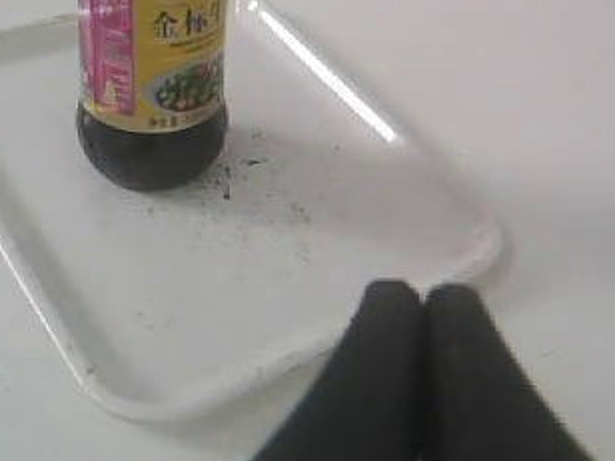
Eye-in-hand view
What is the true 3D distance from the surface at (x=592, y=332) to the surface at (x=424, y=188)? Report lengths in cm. 10.6cm
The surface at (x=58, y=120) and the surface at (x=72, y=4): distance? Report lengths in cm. 10.9cm
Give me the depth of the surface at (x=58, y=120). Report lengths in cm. 48.8cm
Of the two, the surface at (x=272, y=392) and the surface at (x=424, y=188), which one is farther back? the surface at (x=424, y=188)
